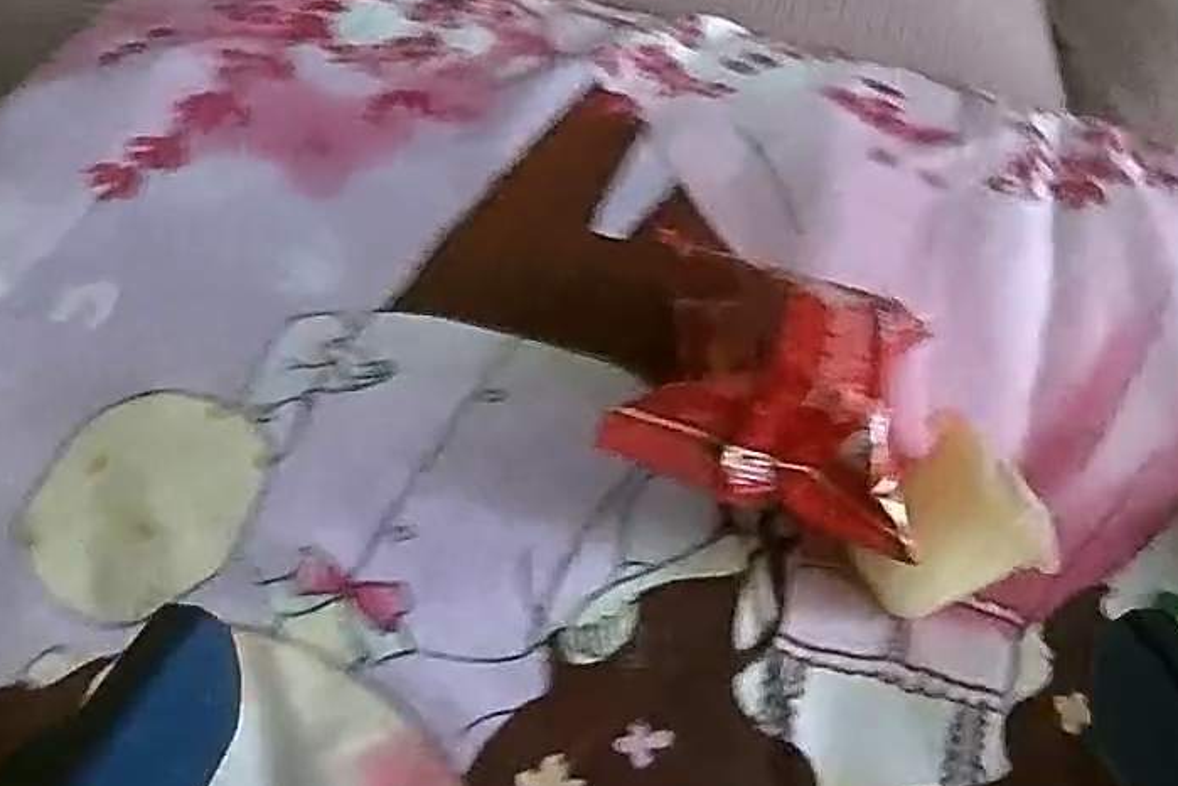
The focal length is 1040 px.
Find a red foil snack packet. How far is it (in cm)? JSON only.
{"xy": [769, 415], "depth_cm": 21.1}
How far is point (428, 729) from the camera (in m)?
0.201
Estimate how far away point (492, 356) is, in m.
0.260
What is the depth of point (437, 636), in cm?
21.2
